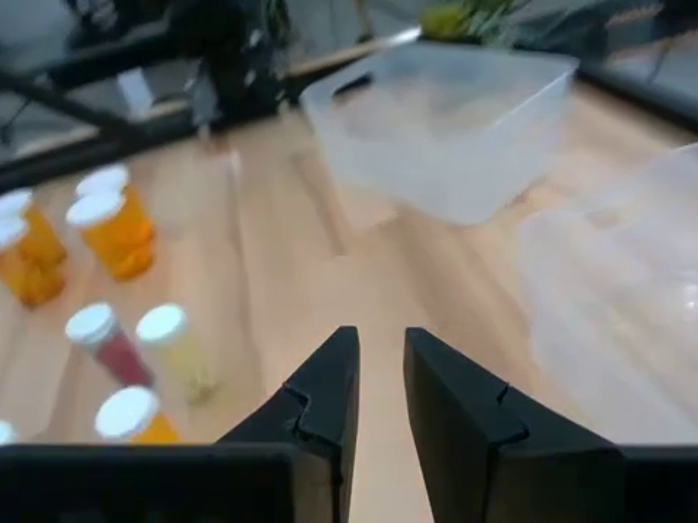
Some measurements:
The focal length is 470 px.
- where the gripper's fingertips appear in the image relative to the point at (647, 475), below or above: above
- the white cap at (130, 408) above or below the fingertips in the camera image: below
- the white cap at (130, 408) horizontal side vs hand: left
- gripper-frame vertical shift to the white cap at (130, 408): down: 0.083m
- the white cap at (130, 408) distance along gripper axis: 0.083m
